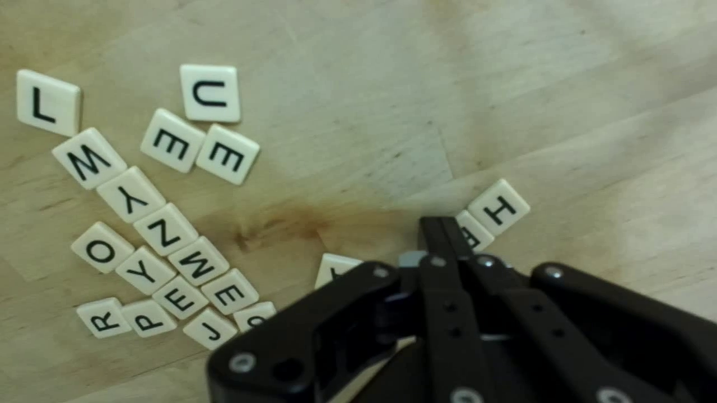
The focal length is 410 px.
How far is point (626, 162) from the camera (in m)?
0.163
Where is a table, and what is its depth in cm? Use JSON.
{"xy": [587, 84], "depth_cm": 14.9}
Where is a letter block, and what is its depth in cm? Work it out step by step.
Location: (167, 229)
Opposite edges: (152, 213), (181, 247)
Size in pixels = sqrt((181 - 152)^2 + (247 - 213)^2) = 45 px
Actual size: about 1.8 cm
Distance = focal length * actual size / size in pixels = 410 * 1.8 / 45 = 16.4 cm
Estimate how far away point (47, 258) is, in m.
0.178
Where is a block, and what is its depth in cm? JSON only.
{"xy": [478, 233], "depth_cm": 17.5}
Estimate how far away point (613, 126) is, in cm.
15.6
